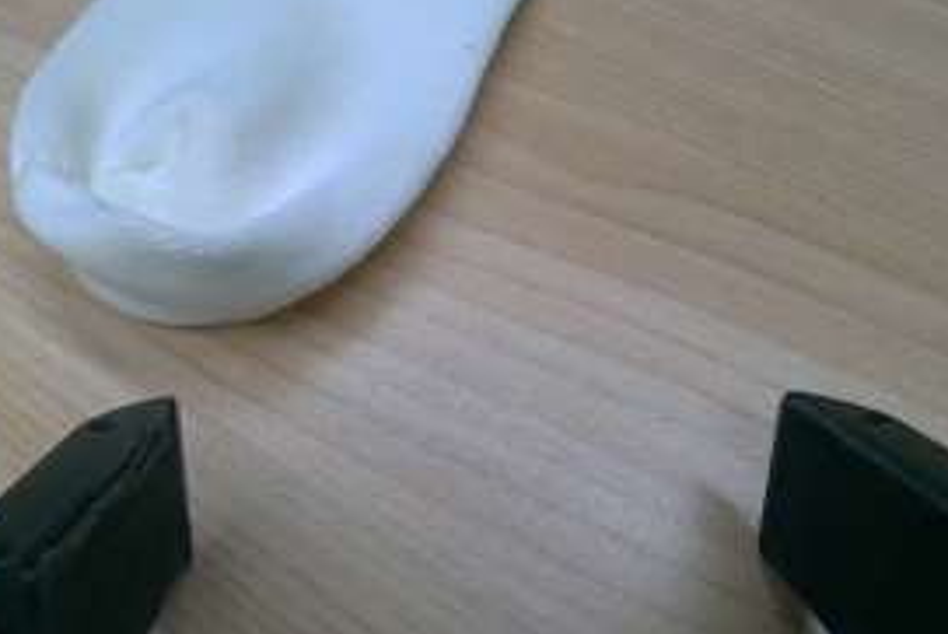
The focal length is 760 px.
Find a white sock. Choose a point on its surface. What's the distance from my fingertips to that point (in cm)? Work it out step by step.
Where the fingertips would meet: pixel (471, 429), depth ~ 11.2 cm
White sock: pixel (250, 92), depth ~ 13.6 cm
Ahead = object depth - fingertip depth = 13.6 - 11.2 = 2.4 cm
Right of the fingertips ~ -3.8 cm
Down from the fingertips ~ -5.9 cm
Distance = sqrt(ahead**2 + right**2 + down**2) = sqrt(2.4**2 + (-3.8)**2 + (-5.9)**2) = 7.4 cm
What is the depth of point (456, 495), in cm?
10.6
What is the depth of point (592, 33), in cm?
15.5
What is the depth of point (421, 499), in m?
0.106
